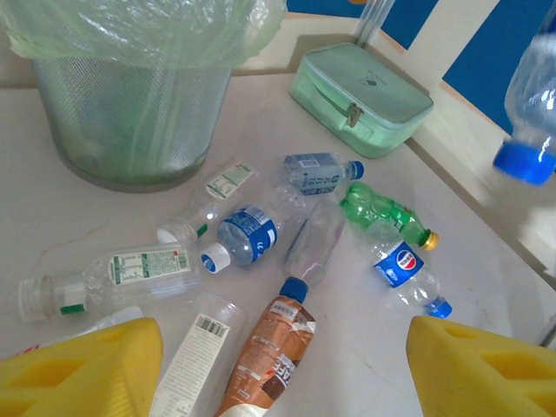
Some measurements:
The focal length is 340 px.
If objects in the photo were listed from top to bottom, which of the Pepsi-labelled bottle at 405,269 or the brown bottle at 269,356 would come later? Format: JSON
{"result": "the brown bottle"}
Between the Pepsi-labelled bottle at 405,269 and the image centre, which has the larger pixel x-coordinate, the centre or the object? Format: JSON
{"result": "the object"}
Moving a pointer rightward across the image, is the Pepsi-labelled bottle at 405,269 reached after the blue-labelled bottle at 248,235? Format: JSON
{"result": "yes"}
